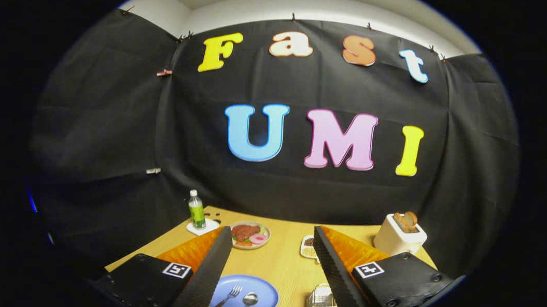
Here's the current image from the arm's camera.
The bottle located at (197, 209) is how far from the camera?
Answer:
64.2 centimetres
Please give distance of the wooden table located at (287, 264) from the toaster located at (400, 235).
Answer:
39.9 centimetres
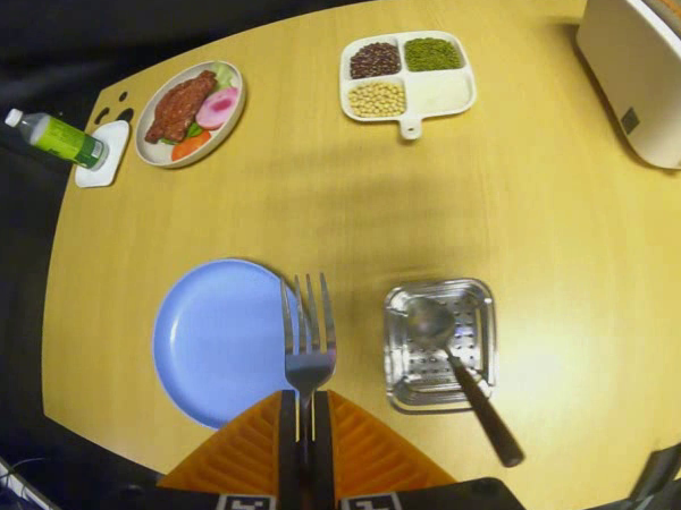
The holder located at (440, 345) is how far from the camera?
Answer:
28.3 centimetres
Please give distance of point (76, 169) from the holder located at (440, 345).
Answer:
70.6 centimetres
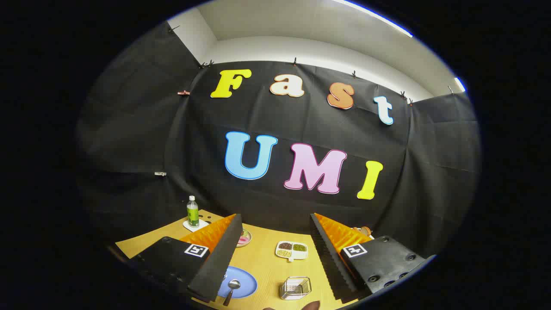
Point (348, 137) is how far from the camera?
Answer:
80.4 centimetres
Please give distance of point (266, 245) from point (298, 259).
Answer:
19.2 centimetres
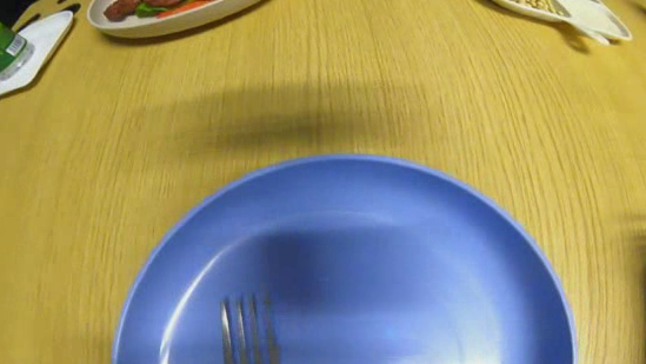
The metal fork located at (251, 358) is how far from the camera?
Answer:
15.0 centimetres
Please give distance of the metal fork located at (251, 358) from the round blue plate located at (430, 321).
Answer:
8.3 centimetres
